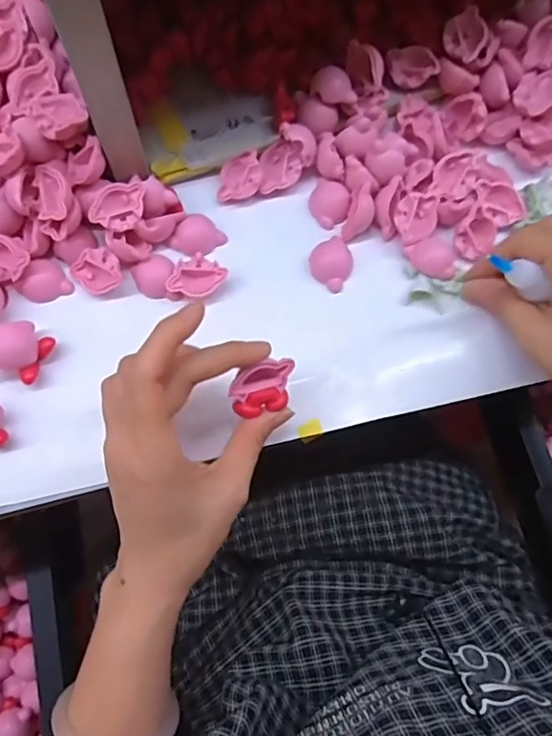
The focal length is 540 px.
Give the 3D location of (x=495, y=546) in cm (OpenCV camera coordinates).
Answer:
(16.9, 13.9, 41.7)

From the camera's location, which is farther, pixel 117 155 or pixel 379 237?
pixel 379 237

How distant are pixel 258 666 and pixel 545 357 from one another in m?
0.253

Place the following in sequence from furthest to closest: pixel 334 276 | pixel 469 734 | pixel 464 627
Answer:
pixel 334 276
pixel 464 627
pixel 469 734

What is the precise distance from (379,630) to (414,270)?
9.38 inches

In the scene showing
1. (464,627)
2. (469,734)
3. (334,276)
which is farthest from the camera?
(334,276)

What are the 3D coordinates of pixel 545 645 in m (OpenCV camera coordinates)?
(0.138, 0.143, 0.275)

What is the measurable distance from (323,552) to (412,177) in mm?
275

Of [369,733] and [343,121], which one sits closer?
[369,733]

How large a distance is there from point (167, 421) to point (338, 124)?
24.9 cm

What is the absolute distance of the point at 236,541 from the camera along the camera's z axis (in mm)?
409

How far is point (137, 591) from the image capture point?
0.269m

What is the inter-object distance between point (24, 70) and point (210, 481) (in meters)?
0.282

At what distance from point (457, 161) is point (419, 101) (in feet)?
0.191

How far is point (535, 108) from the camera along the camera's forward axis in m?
0.370

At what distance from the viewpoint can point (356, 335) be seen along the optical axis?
385 mm

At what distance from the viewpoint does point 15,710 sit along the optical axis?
43.9 cm

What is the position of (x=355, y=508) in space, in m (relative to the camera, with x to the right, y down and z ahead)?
(0.060, 0.106, 0.403)

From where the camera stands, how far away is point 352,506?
404 mm

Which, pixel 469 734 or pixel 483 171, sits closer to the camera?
pixel 469 734

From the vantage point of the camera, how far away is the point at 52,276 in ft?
1.129

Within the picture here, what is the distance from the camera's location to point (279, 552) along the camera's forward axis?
1.348ft

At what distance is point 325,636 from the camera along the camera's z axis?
33.4 cm
